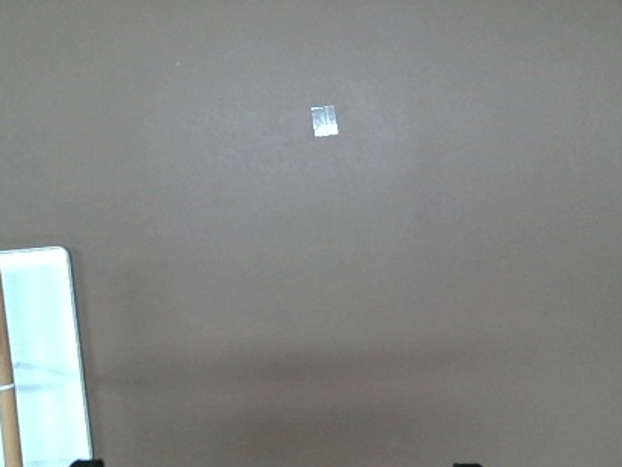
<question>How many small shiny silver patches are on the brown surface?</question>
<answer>Just one</answer>
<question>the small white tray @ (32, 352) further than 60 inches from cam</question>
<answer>no</answer>
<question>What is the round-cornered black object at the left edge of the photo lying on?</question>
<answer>It's white, not black, and it's on a brown surface.</answer>
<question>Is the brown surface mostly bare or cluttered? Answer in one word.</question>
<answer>Bare</answer>
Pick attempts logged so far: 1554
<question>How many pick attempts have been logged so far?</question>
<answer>1554 pick attempts have been logged so far.</answer>
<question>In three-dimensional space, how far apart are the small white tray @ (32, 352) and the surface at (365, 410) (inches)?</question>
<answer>approx. 14.0 inches</answer>
